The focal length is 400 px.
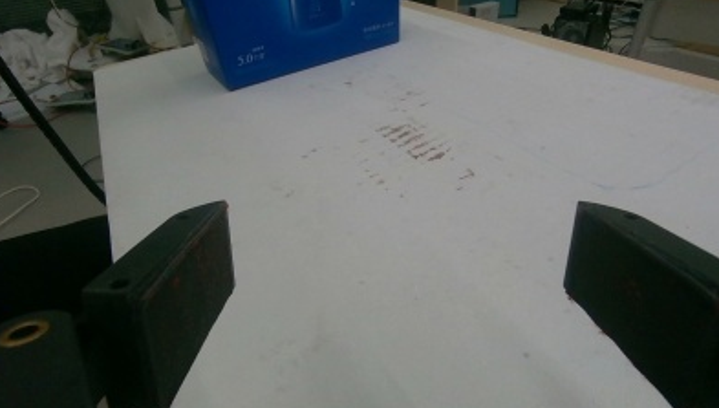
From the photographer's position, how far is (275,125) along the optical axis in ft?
1.489

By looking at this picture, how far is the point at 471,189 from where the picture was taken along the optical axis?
32.7 centimetres

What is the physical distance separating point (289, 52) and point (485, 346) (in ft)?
1.550

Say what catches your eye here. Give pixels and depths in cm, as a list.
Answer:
- carton (295,24): 53.9 cm

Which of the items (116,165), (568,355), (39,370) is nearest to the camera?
(39,370)

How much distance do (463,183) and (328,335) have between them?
171 mm

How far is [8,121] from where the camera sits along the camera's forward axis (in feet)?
8.618

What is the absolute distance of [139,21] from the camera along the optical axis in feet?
8.883

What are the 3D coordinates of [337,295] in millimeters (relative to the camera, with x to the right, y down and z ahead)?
(-14, 60, 263)

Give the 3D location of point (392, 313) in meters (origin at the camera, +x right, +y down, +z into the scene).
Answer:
(0.021, 0.068, 0.247)

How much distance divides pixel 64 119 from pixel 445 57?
9.597 ft

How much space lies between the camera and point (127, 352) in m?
0.068

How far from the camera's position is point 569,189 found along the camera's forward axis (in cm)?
31.4

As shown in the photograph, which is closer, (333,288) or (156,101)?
(333,288)

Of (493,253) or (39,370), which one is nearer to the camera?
(39,370)

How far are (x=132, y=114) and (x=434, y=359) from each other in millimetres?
509

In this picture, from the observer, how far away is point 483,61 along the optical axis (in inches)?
20.75

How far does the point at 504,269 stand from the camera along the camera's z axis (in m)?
0.261
